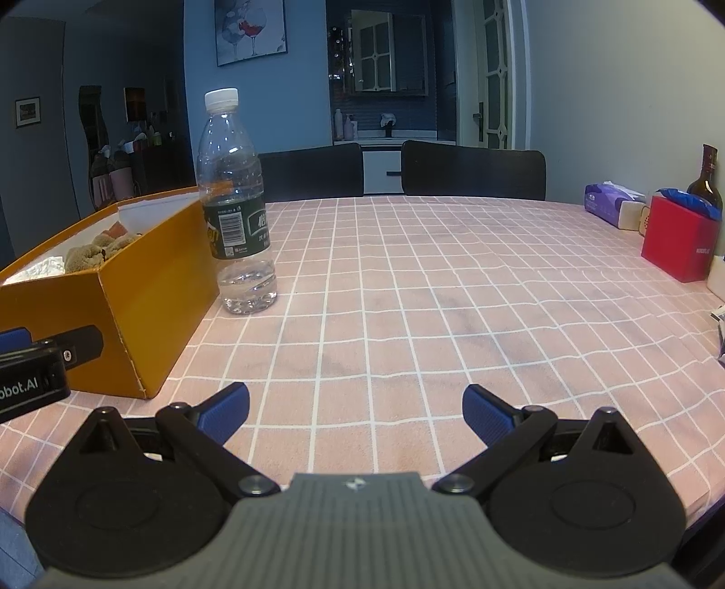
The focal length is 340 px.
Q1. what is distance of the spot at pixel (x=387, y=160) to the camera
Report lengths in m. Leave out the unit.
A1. 1.909

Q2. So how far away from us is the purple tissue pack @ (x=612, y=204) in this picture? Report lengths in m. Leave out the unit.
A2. 0.581

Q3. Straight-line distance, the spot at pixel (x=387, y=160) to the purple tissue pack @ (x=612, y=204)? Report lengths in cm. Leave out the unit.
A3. 153.0

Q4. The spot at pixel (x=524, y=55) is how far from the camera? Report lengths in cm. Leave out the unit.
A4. 91.4

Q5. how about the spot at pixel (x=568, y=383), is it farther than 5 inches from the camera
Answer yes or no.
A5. yes

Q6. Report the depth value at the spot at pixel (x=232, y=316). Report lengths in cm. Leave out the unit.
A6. 32.4

